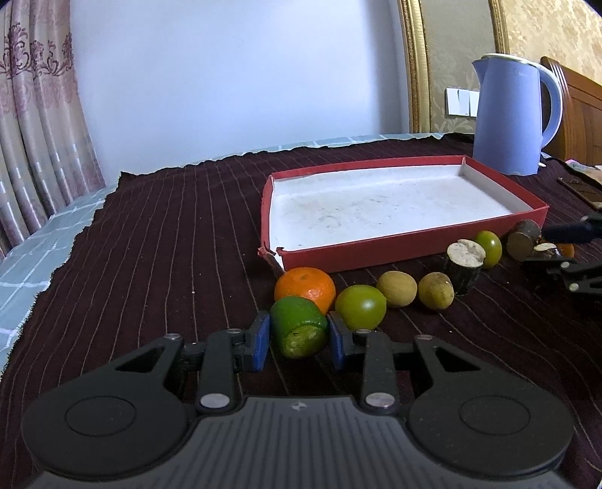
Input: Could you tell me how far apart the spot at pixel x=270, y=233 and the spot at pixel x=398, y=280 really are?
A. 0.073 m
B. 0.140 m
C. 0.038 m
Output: B. 0.140 m
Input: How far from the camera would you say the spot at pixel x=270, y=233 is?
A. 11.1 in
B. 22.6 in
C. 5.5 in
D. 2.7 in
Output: A. 11.1 in
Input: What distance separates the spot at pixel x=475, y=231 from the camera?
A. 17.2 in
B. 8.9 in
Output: B. 8.9 in
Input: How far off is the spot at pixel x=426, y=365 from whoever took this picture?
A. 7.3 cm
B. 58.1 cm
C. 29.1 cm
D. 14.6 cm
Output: A. 7.3 cm
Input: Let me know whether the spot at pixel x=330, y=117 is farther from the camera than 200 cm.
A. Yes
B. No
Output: B. No
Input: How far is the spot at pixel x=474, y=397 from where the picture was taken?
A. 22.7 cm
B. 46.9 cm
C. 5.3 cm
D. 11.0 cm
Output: C. 5.3 cm
